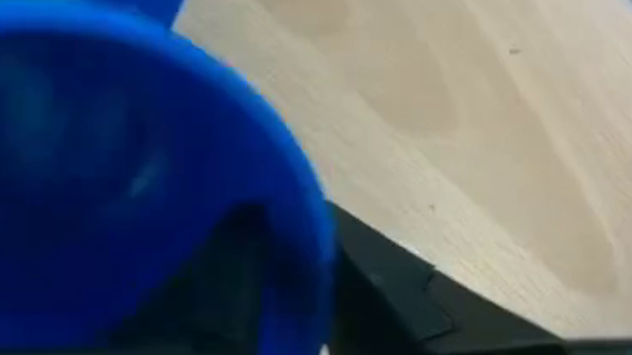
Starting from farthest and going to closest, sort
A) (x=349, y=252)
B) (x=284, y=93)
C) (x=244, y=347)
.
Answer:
(x=284, y=93)
(x=349, y=252)
(x=244, y=347)

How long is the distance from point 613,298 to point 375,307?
6.89 inches

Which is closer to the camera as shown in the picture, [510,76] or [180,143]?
[180,143]

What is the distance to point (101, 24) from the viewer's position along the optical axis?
66 millimetres

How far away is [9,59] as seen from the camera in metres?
0.12

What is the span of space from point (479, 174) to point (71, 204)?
0.419 ft

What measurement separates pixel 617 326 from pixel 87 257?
0.620 ft

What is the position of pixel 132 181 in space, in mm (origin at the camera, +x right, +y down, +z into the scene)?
(-49, 1, 146)

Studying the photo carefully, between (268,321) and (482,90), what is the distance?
0.12 m

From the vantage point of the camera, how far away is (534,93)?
190 millimetres

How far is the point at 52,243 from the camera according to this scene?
0.457 feet

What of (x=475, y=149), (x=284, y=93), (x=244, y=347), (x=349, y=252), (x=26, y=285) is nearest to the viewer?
(x=244, y=347)

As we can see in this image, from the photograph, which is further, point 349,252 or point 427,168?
point 427,168

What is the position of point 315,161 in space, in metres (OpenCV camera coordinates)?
(-0.001, -0.005, 0.178)

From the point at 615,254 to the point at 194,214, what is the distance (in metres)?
0.16

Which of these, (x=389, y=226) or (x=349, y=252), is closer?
(x=349, y=252)

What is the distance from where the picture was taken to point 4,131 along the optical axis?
0.429 feet

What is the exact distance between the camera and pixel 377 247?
3.47 inches

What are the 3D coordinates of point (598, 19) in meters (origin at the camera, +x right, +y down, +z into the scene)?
(0.090, -0.051, 0.189)

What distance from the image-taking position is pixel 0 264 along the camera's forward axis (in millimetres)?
128

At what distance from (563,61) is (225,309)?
0.16 m

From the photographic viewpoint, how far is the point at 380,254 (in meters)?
0.09

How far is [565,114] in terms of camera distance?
195mm
